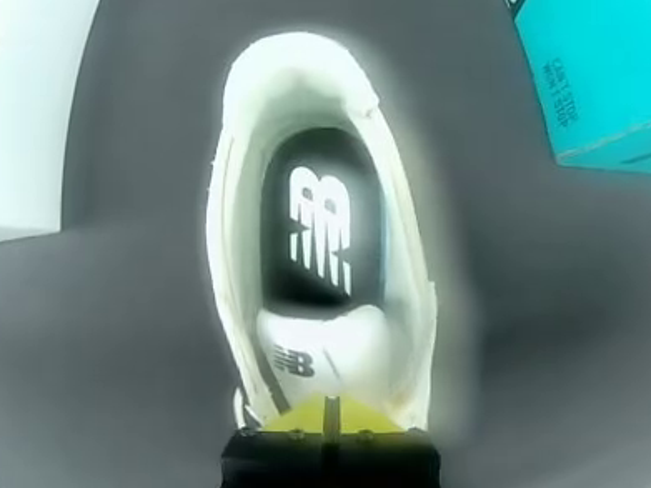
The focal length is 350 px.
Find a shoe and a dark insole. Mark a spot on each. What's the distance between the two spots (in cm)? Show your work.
Shoe: pixel (317, 258), depth ≈ 16.7 cm
Dark insole: pixel (320, 212), depth ≈ 16.4 cm
Difference across the image ≈ 2.2 cm
Depth difference = 16.7 − 16.4 = 0.3 cm
Distance = √(difference across the image² + depth difference²) = √(2.2² + 0.3²) = 2.2 cm
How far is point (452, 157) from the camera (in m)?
0.207
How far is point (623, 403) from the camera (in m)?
0.219
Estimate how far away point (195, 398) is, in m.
0.206
